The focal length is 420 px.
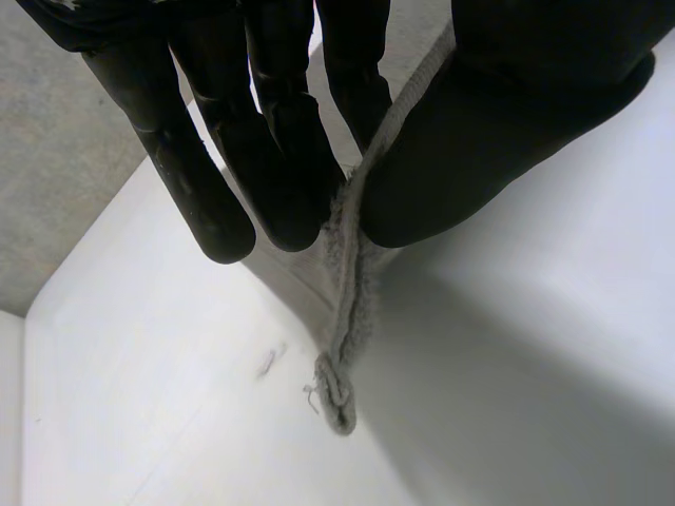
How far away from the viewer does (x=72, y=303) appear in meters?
0.547

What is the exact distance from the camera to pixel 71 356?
1.504ft

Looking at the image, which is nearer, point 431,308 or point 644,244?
point 644,244

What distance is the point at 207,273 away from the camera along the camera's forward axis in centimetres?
35.9

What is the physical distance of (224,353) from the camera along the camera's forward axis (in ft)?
0.949

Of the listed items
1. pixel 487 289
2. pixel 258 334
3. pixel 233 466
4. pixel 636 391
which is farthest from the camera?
pixel 258 334

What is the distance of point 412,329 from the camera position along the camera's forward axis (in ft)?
0.687

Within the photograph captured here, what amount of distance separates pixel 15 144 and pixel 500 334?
71.1 cm

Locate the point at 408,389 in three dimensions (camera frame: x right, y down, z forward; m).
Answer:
(0.033, 0.062, 0.194)

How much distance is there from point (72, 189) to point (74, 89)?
0.500ft

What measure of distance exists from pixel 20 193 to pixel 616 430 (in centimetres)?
76.5

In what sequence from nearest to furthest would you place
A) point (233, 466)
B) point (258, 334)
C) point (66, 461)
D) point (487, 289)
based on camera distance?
point (487, 289) < point (233, 466) < point (258, 334) < point (66, 461)

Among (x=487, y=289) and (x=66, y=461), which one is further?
(x=66, y=461)

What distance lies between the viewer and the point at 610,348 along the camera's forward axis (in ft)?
0.512

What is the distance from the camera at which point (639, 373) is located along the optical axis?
0.483 feet

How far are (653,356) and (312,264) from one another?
0.618ft

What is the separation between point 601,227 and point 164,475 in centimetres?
28.8

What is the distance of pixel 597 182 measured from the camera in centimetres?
19.3

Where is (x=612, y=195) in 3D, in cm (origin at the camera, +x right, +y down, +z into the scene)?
(12.4, -2.8, 18.6)

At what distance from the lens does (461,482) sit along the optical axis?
160 millimetres

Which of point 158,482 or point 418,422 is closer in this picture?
point 418,422

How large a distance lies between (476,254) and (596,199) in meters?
0.059

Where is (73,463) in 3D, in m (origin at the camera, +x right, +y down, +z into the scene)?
(-0.222, 0.173, 0.343)
